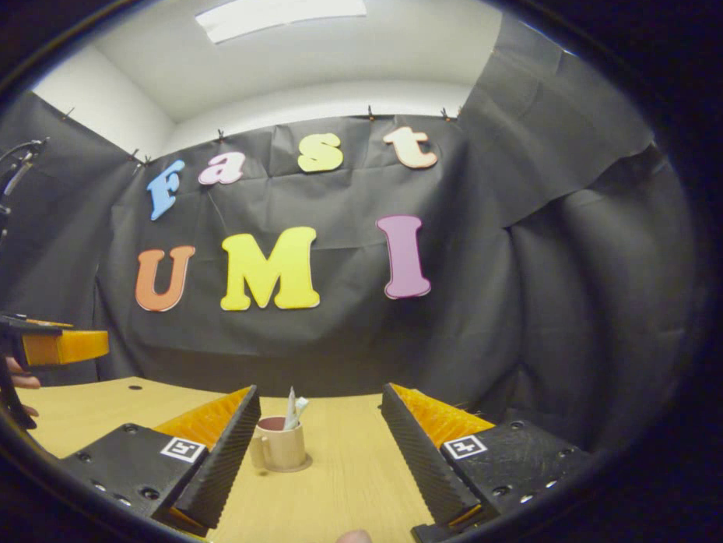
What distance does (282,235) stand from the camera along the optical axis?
2.760 ft

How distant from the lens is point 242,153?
100.9 cm

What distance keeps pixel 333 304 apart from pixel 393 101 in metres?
1.93

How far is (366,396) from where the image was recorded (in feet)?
2.33

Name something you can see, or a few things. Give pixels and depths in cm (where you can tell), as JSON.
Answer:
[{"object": "toothpaste", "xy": [292, 411], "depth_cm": 31.2}, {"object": "wooden desk", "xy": [335, 489]}, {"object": "cup", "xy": [280, 448], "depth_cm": 27.5}]

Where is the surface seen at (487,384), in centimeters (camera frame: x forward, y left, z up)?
(69.9, -45.6, -42.9)

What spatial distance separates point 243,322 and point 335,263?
37.6 centimetres

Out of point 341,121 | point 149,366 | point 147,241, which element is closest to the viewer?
point 149,366

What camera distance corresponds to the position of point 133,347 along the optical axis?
2.206 feet

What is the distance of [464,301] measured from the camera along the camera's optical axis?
0.79 meters

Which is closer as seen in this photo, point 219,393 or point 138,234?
point 219,393

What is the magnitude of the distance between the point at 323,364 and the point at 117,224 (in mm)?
1409

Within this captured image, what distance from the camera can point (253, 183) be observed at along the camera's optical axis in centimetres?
94.3

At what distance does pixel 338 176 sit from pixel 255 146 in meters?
0.50

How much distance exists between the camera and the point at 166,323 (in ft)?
2.33

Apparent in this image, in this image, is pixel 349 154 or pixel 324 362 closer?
pixel 324 362

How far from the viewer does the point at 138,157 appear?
38.85 inches

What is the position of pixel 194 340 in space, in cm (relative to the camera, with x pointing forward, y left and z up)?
(70.0, 57.5, -27.9)
